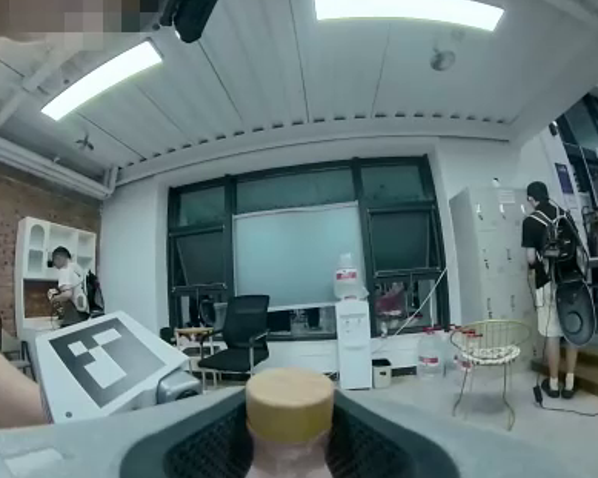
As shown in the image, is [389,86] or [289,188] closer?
[389,86]

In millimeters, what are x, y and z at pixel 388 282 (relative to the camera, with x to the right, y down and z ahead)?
(1065, 494, 2626)

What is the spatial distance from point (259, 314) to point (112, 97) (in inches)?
102.00

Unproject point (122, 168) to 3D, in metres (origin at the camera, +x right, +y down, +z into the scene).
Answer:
(-2.608, -1.135, 2.959)

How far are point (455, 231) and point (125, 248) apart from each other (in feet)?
13.595

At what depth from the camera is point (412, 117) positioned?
257.9cm

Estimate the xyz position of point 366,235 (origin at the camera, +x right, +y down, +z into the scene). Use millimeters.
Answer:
(815, -48, 2756)

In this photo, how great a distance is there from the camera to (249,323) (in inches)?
82.79

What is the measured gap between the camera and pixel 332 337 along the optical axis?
252.6cm

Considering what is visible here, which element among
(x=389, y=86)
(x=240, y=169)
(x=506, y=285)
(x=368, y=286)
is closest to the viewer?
(x=506, y=285)

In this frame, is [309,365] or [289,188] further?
[289,188]

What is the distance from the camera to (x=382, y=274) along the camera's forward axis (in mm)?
2643

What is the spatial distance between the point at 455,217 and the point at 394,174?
3.378ft

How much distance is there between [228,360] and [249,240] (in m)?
1.570

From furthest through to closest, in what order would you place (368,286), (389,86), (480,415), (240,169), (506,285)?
1. (240,169)
2. (368,286)
3. (389,86)
4. (506,285)
5. (480,415)

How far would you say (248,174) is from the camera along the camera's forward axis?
3.176m

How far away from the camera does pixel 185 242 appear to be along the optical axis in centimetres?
305.9

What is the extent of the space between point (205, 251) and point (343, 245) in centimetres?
181.5

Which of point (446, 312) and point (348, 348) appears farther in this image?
point (446, 312)

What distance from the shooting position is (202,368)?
1668mm

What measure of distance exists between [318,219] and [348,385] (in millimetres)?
1934

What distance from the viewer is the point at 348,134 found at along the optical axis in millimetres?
2642

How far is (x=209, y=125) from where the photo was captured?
8.261ft
